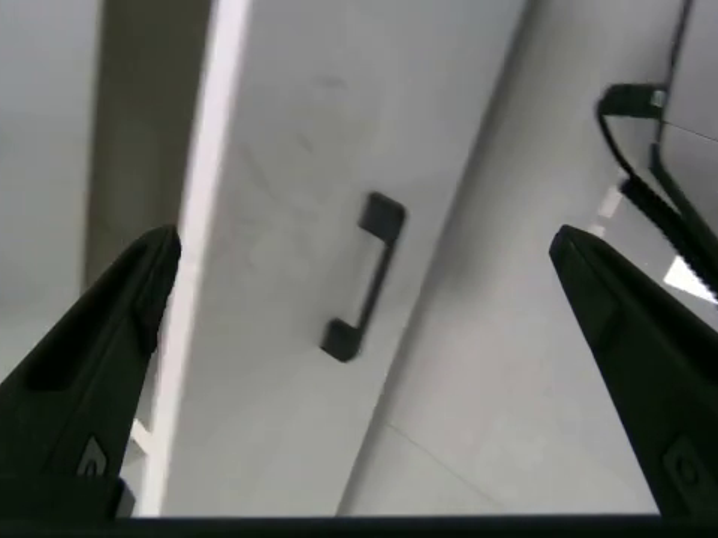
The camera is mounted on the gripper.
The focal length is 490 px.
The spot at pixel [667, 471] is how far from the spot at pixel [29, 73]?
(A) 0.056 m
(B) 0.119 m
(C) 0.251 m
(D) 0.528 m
C
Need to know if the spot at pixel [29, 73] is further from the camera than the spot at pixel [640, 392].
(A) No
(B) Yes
B
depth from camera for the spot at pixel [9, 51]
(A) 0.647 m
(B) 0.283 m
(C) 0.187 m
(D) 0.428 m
C
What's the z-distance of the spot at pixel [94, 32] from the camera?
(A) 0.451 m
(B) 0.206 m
B
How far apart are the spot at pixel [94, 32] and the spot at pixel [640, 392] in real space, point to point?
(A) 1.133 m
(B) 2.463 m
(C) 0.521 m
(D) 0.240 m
D
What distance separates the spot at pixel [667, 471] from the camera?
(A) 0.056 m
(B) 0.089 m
B
